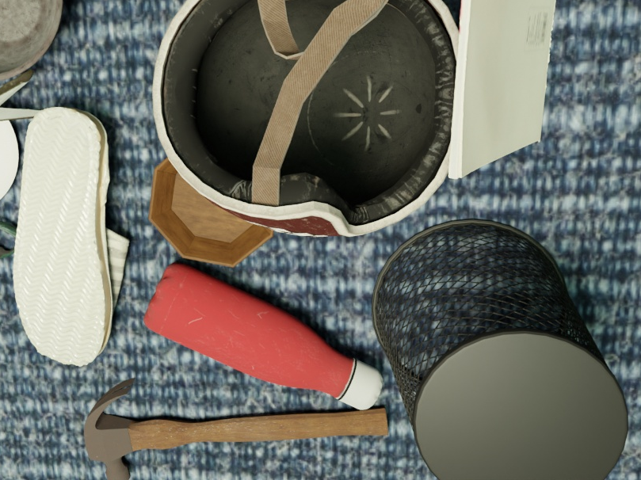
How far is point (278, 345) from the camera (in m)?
0.678
